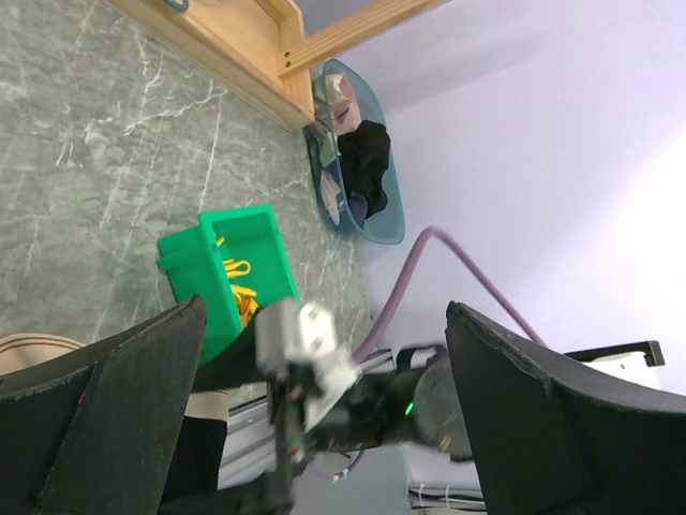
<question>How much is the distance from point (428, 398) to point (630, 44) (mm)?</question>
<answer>831 mm</answer>
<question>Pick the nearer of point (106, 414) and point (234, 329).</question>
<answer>Point (106, 414)</answer>
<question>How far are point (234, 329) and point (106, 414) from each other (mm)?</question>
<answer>323 mm</answer>
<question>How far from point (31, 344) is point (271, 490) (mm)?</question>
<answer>209 mm</answer>
